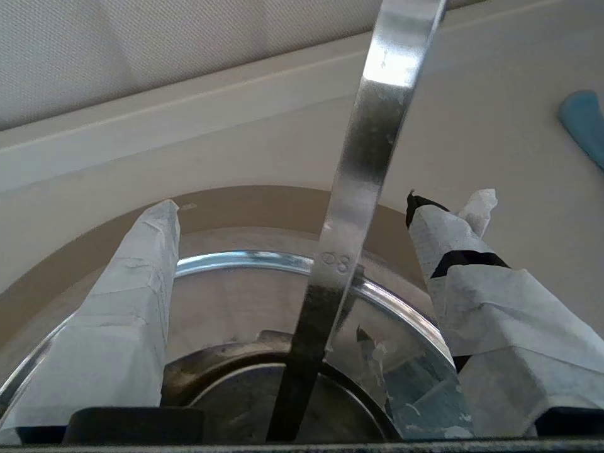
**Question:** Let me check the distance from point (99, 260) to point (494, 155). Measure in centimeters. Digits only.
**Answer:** 21.7

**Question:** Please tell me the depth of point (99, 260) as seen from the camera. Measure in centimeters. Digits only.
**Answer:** 19.4

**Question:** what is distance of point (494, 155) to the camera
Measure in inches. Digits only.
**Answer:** 9.1

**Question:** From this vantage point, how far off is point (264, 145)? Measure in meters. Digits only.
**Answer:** 0.232

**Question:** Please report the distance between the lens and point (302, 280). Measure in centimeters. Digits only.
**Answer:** 19.0

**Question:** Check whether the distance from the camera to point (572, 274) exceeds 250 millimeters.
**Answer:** No.

